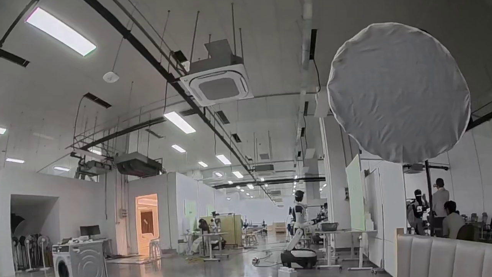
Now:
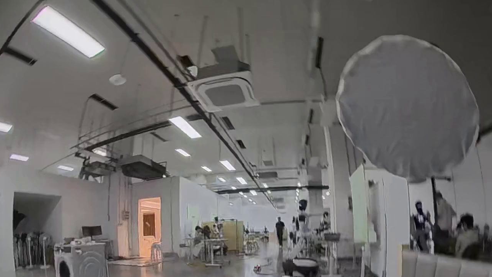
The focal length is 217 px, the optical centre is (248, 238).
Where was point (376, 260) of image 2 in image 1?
[374, 249]
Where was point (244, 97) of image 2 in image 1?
[238, 90]
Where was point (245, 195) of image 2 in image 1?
[242, 190]
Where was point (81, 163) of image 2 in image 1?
[76, 162]
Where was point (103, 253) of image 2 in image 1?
[101, 252]
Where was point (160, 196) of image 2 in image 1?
[157, 193]
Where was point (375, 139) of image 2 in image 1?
[366, 125]
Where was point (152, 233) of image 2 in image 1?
[150, 230]
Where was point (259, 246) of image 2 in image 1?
[258, 239]
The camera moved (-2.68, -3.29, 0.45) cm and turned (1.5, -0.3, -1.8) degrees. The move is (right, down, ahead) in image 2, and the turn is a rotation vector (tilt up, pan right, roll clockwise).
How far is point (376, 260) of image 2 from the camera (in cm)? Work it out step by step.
In image 1: (374, 249)
Lens distortion: too large to triangulate
Depth: about 359.5 cm
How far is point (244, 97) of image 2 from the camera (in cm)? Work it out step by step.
In image 1: (238, 90)
Lens distortion: too large to triangulate
Depth: about 324.2 cm
